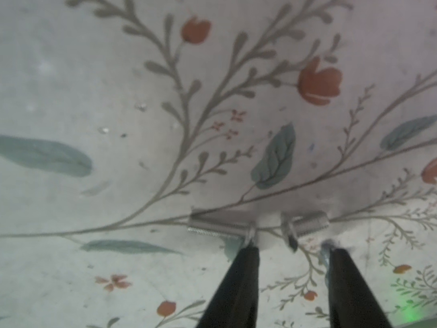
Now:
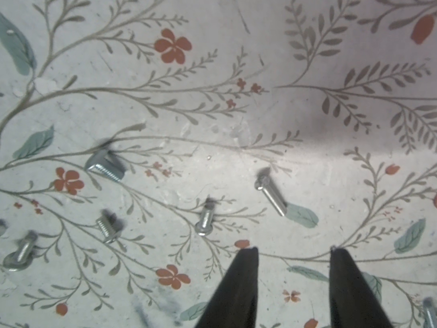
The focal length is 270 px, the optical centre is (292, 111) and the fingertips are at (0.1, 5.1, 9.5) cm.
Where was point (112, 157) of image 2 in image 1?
out of view
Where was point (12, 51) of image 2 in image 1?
out of view
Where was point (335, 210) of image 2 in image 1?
[116, 135]
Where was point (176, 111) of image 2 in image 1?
out of view
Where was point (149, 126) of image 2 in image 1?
out of view
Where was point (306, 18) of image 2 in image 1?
out of view
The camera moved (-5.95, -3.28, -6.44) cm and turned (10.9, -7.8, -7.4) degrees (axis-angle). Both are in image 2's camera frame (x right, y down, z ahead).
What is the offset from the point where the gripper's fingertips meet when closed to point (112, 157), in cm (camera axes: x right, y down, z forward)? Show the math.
In image 1: out of view, so can't triangulate
Depth ≈ 13.1 cm
Right of the camera = (x − centre x) × depth / focal length = (112 − 292) × 13.1 / 270 = -8.7 cm
Down from the camera = (y − centre y) × depth / focal length = (157 − 111) × 13.1 / 270 = 2.2 cm
From the fingertips = (right, down, depth) − fingertips = (-8.7, 2.2, 13.1) − (0.1, 5.1, 9.5) = (-8.8, -2.9, 3.6) cm
Would closing now pinch that exact spot? no
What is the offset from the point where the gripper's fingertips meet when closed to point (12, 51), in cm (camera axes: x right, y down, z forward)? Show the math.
In image 1: out of view, so can't triangulate
Depth ≈ 11.5 cm
Right of the camera ≈ -12.0 cm
Down from the camera ≈ -2.4 cm
From the fingertips = (right, down, depth) − fingertips = (-12.0, -2.4, 11.5) − (0.1, 5.1, 9.5) = (-12.1, -7.5, 2.0) cm
Would closing now pinch that exact spot? no
